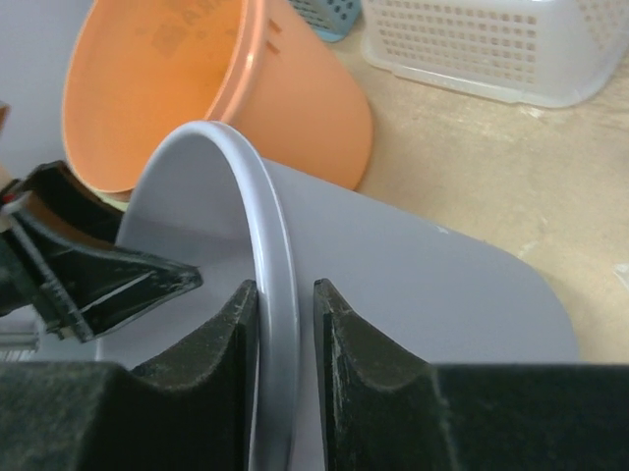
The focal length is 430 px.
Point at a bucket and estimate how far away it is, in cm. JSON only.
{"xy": [180, 61], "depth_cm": 47.9}
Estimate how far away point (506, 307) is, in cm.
24.6
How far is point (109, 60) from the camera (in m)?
0.43
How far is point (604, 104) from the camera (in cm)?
36.6
